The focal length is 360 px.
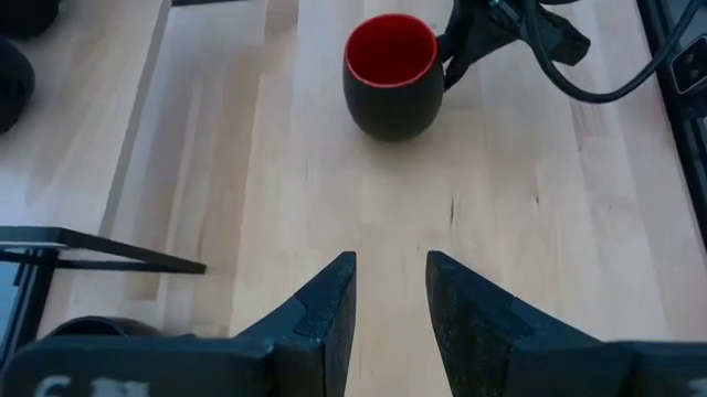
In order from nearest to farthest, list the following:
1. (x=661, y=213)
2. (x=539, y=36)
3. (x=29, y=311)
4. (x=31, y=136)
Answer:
(x=539, y=36) < (x=31, y=136) < (x=661, y=213) < (x=29, y=311)

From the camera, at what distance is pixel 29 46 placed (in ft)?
1.13

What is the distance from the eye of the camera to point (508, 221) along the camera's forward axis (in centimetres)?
37.2

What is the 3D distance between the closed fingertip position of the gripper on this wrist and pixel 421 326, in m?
0.27

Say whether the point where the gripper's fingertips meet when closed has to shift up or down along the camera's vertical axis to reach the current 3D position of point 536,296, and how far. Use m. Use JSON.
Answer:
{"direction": "down", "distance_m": 0.073}

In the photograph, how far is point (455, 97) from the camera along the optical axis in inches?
16.65

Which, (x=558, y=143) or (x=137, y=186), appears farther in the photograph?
(x=137, y=186)

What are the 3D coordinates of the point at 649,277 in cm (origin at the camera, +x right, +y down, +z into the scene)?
(27.9, 7.2, 33.7)

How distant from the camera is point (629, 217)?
355 millimetres

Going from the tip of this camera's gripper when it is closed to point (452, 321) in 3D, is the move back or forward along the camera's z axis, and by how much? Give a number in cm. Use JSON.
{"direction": "back", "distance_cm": 2.6}

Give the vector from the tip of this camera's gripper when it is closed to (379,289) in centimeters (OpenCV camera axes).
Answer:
(1.3, 7.2, 26.1)

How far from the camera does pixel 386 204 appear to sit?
1.302 ft

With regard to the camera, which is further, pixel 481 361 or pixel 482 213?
pixel 482 213

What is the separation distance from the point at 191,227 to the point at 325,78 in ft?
0.81

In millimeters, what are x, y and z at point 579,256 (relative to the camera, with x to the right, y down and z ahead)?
(221, 54, 352)

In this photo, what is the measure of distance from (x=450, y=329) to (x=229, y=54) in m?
0.52

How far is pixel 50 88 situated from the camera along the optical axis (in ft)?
1.06

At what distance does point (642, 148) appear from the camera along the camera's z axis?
1.227 feet

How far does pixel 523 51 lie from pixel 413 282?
30.7 centimetres

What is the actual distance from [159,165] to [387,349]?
0.36 m

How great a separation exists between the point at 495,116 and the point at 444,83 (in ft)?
0.26

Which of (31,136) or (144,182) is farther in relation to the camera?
(144,182)

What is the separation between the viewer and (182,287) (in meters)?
0.40

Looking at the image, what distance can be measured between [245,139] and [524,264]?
0.35 m

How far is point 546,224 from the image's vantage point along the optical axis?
0.36m

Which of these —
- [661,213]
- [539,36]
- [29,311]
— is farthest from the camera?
[29,311]

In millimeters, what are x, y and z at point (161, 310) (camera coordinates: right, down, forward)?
(-218, 121, 397)
